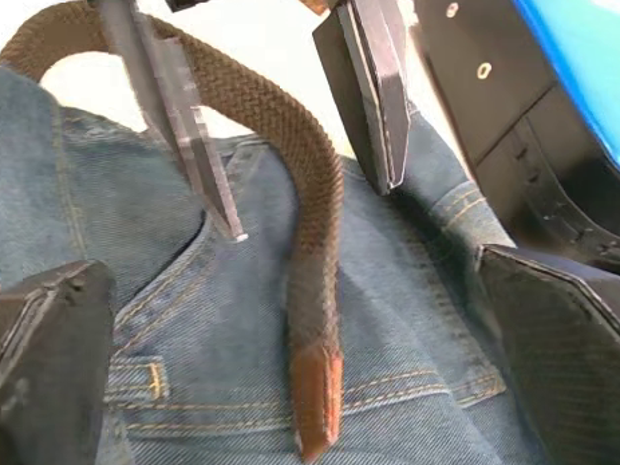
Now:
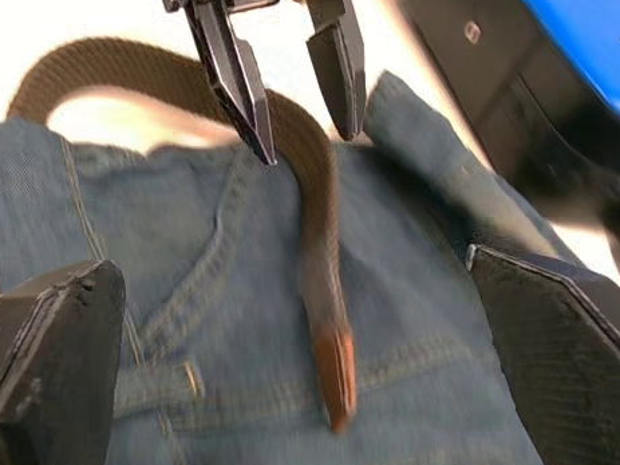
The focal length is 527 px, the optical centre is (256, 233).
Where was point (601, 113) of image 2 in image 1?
[604, 167]
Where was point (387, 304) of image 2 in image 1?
[371, 330]
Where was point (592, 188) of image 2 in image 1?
[584, 245]
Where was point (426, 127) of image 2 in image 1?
[431, 154]
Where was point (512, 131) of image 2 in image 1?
[511, 174]
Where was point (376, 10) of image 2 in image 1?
hidden
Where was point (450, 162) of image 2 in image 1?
[451, 193]
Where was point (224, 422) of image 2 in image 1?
[184, 433]
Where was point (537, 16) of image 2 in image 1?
[552, 63]
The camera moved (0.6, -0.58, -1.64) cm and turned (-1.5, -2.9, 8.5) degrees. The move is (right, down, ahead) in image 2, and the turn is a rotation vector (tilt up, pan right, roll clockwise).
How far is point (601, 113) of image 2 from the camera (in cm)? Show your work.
Match in image 1: (604, 167)
Lens distortion: too large to triangulate
Depth ≈ 32.2 cm
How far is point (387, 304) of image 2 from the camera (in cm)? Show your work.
Match in image 1: (371, 330)
Lens distortion: small
Corrected for the turn = (371, 330) rotated by (1.5, 2.9, -8.5) degrees = (411, 297)
Disparity in x = 411 - 387 = 24 px
Pixels from centre = 411 - 256 = 155 px
Depth = (focal length * move right - pixels from centre * move ahead) / disparity = (527 * 0.6 - 155 * (-1.64)) / 24 = (316.2 - (-254.2)) / 24 = 570.4 / 24 = 23.8 cm
